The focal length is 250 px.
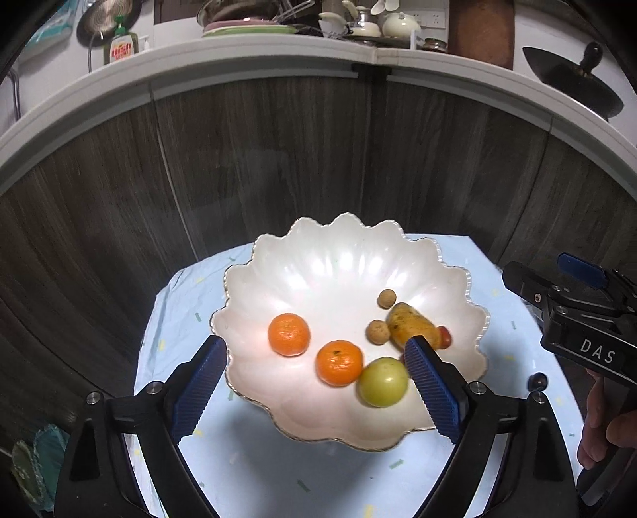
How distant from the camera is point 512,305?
288 mm

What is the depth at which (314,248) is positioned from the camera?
0.324m

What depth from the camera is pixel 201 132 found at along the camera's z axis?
291 millimetres

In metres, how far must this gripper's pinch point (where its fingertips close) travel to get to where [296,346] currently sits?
0.115

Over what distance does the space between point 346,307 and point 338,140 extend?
1.194ft

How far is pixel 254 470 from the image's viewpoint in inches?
6.55

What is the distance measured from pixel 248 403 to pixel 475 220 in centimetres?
49.0

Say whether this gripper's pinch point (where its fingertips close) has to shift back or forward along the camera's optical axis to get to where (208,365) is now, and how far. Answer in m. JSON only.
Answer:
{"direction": "back", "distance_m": 0.043}

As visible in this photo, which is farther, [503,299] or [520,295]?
[503,299]

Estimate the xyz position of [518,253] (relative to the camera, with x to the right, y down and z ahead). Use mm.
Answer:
(389, -33, 350)

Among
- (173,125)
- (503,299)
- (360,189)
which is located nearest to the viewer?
(173,125)

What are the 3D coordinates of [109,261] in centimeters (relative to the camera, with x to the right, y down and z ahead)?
(-32.9, -1.6, 28.8)

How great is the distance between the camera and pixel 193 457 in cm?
16.6

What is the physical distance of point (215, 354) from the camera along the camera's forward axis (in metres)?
0.095

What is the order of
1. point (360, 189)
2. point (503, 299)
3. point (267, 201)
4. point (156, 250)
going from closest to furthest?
1. point (503, 299)
2. point (156, 250)
3. point (267, 201)
4. point (360, 189)

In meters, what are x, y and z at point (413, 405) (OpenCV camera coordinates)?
(0.095, 0.130, 0.199)

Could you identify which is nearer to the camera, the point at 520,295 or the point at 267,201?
the point at 520,295

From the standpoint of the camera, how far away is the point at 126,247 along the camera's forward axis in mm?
300

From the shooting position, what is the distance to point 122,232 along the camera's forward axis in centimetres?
28.4

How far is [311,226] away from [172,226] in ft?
0.749

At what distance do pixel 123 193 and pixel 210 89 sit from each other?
194 millimetres

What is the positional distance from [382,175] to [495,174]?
276 mm

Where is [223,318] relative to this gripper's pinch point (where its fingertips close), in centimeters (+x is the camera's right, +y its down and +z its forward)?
(-8.9, 1.2, 9.3)

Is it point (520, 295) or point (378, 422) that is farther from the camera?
point (378, 422)

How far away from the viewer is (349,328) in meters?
0.281

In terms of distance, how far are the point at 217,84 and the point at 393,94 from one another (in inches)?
13.91

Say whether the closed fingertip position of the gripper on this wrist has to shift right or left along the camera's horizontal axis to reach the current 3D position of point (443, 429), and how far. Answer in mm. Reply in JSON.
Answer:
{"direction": "right", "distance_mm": 45}
